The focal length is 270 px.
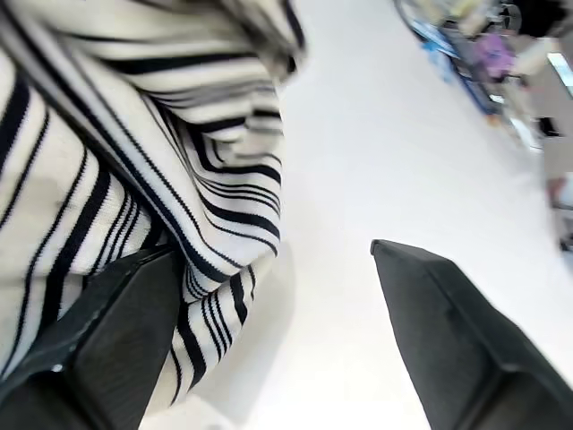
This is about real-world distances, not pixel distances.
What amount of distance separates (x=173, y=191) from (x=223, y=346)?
56 millimetres

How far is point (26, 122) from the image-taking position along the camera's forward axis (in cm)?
5.7

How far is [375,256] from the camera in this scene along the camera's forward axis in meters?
0.111

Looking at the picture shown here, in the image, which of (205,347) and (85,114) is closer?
(85,114)

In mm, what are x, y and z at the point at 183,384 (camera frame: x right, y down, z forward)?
(-33, 51, 89)

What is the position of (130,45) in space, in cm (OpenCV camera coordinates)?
(-3.7, -4.4, 6.4)

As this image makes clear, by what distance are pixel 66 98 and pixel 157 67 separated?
2.3cm

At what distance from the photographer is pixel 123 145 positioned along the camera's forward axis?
7.3cm

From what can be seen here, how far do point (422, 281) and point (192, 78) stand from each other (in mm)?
81

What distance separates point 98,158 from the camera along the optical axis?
0.242ft

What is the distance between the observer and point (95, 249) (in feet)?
0.233

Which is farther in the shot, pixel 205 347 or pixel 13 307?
pixel 205 347

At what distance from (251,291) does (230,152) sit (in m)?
0.052

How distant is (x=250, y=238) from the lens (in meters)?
0.098

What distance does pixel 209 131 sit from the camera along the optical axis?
9.0 centimetres

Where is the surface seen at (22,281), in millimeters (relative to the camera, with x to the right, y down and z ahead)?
(-62, 12, 64)

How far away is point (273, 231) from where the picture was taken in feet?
0.346

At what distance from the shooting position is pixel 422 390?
0.070m

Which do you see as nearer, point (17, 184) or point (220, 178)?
point (17, 184)

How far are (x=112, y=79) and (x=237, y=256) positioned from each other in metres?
0.058
